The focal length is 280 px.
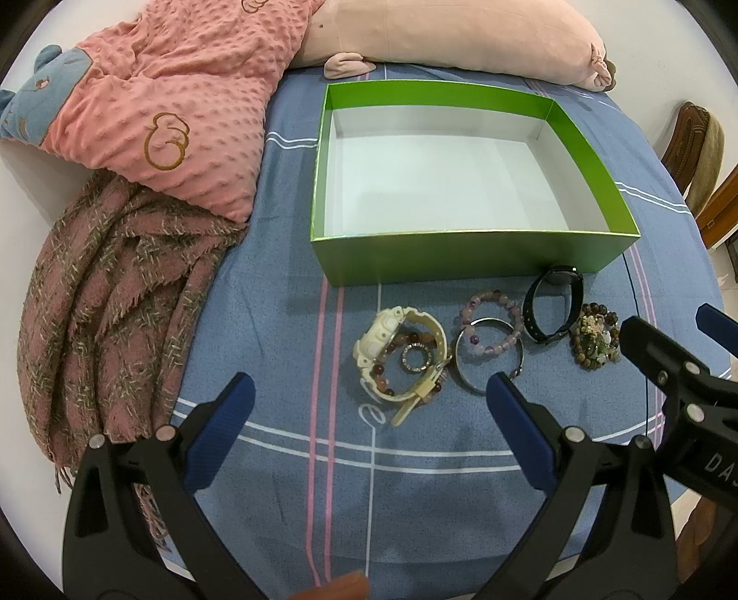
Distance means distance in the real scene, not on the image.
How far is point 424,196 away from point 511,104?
17.2 centimetres

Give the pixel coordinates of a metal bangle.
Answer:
(489, 365)

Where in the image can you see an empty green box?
(461, 256)

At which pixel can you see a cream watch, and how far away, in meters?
(377, 335), 0.172 meters

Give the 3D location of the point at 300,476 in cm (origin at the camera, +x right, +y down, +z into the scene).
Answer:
(-5.2, 13.6, 17.6)

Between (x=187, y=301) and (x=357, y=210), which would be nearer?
(x=187, y=301)

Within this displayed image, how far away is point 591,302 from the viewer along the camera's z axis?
208mm

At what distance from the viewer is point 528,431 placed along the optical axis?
2.89 inches

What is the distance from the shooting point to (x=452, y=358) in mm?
204

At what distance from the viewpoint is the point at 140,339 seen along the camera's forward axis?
0.583ft

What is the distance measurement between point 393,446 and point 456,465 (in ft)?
0.164

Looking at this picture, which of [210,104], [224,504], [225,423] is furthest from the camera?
[210,104]

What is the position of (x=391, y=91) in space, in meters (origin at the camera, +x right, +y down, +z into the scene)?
(0.024, -0.215, 0.246)

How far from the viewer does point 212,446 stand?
0.234ft

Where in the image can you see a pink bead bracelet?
(491, 319)

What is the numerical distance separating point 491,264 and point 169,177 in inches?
10.64

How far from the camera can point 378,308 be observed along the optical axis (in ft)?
0.729

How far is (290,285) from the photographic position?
0.764ft

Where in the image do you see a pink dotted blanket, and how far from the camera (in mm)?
[175,102], 169 mm

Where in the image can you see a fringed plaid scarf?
(102, 305)

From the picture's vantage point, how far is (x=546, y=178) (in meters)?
0.266

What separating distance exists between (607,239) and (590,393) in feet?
0.435
